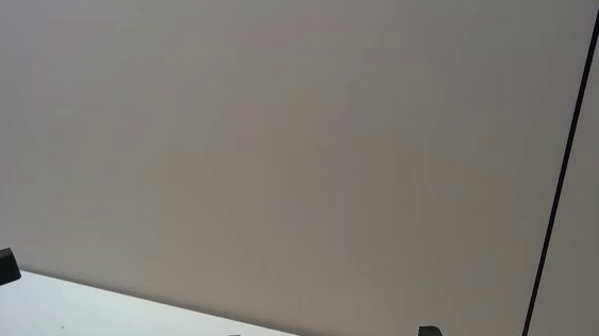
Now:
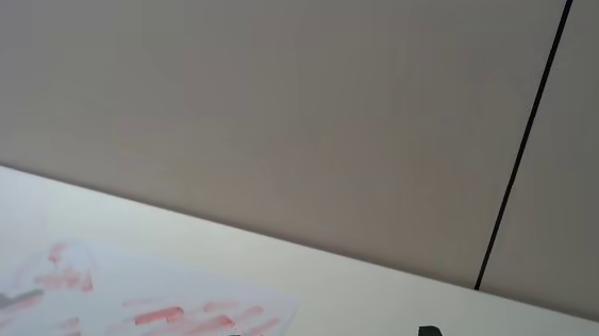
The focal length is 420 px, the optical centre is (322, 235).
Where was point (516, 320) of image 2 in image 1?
out of view
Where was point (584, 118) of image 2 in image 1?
out of view
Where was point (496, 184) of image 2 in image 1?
[524, 275]
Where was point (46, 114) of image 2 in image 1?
[75, 220]
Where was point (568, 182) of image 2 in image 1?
[597, 272]
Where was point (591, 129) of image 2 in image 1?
out of view
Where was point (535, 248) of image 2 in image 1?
out of view
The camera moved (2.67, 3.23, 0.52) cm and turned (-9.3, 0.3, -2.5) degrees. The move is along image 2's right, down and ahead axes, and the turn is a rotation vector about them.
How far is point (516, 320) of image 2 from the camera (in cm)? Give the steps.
Same point in image 1: out of view, so can't triangulate
Depth ≈ 41.3 cm
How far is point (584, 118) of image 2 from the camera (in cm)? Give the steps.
Same point in image 1: out of view, so can't triangulate
Depth ≈ 36.0 cm
